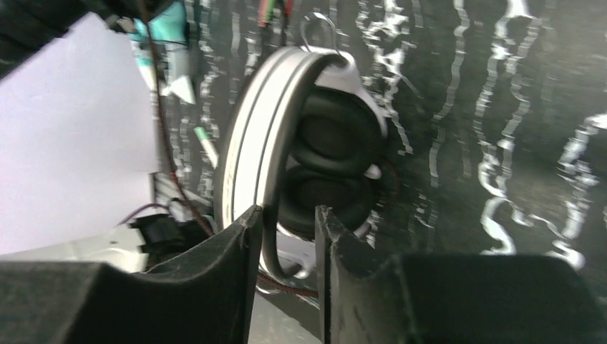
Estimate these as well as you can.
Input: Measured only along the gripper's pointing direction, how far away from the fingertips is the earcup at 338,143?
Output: approx. 9.9 centimeters
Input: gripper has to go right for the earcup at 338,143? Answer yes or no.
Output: yes
